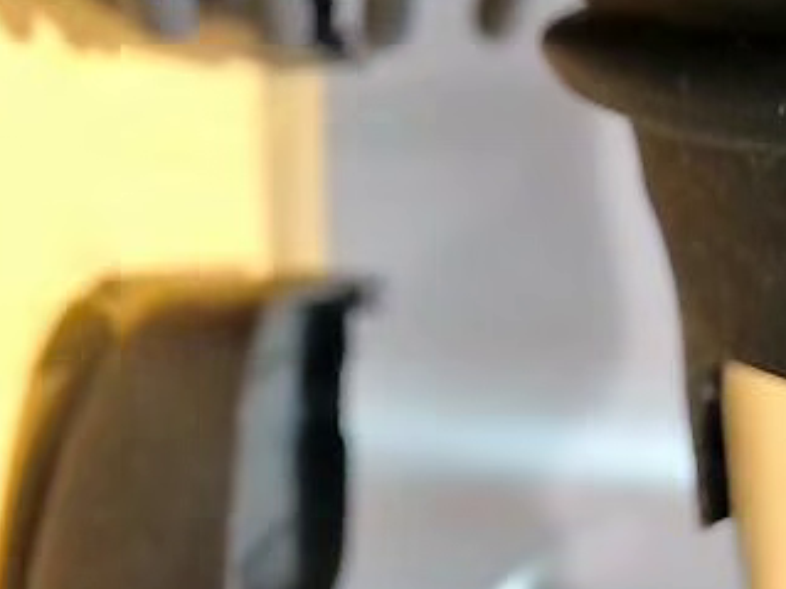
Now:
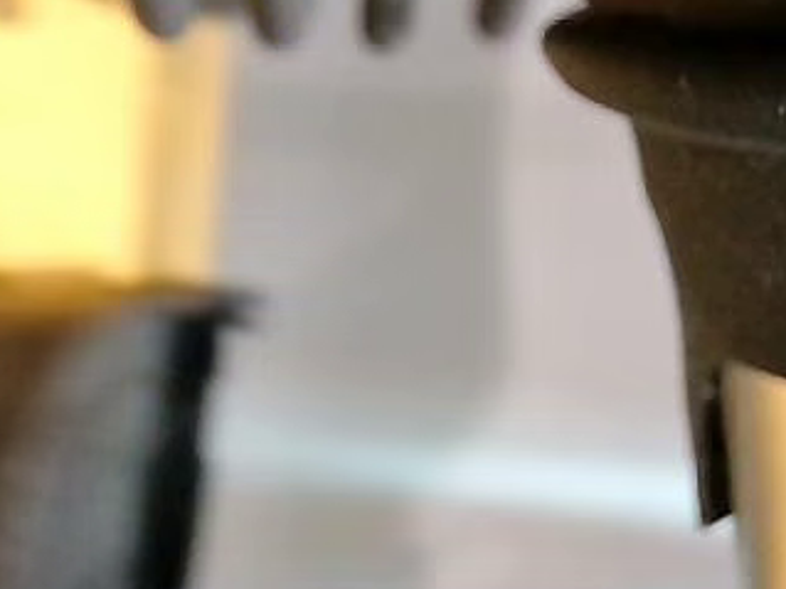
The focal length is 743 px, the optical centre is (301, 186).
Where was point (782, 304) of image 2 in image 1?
on the gripper
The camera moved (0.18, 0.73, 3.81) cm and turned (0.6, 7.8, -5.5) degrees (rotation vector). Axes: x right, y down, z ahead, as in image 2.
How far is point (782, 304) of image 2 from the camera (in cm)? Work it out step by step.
Match in image 1: it moves with the camera, so can't triangulate
Depth by eye: about 5.7 cm
